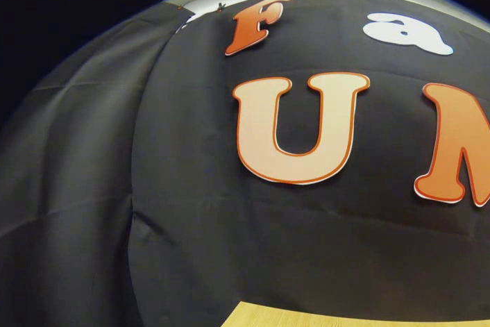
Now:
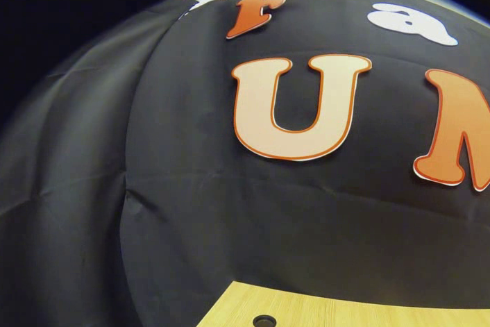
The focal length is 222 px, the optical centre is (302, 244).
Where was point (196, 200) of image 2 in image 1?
[203, 223]
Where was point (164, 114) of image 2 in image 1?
[167, 136]
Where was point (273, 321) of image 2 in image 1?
out of view
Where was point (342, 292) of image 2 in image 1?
[348, 310]
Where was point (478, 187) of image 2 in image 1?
[478, 202]
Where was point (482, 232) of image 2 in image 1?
[483, 246]
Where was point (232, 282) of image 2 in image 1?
[240, 303]
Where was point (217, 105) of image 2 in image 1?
[219, 127]
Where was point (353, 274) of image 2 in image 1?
[358, 293]
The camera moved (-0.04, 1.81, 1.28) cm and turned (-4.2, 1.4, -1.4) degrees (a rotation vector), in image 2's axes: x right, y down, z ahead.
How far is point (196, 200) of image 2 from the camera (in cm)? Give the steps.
Same point in image 1: (203, 223)
Lens distortion: too large to triangulate
Depth by eye ~ 48.2 cm
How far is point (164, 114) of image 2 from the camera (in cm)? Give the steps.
Same point in image 1: (167, 136)
Lens distortion: too large to triangulate
Depth by eye ~ 36.7 cm
